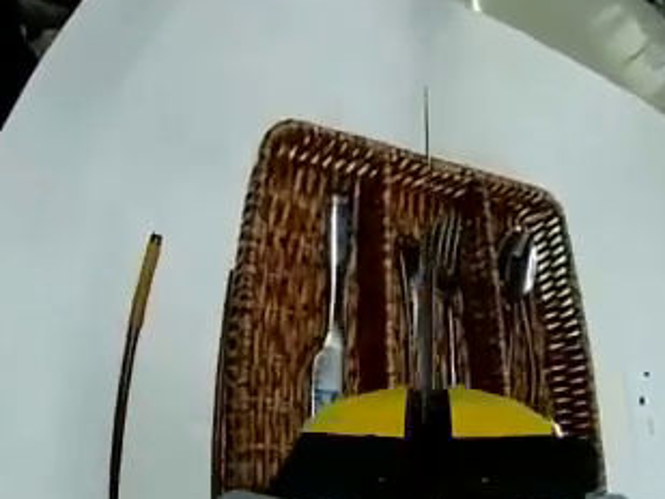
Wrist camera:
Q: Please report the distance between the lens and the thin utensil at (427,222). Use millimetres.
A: The thin utensil at (427,222) sits about 357 mm away.
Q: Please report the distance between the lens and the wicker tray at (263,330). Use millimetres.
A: The wicker tray at (263,330) sits about 283 mm away.
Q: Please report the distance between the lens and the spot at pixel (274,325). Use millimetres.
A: The spot at pixel (274,325) sits about 286 mm away.
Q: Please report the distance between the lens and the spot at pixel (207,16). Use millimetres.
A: The spot at pixel (207,16) sits about 367 mm away.
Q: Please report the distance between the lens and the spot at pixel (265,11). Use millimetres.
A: The spot at pixel (265,11) sits about 394 mm away.
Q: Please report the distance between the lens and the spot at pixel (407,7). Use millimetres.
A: The spot at pixel (407,7) sits about 476 mm away.
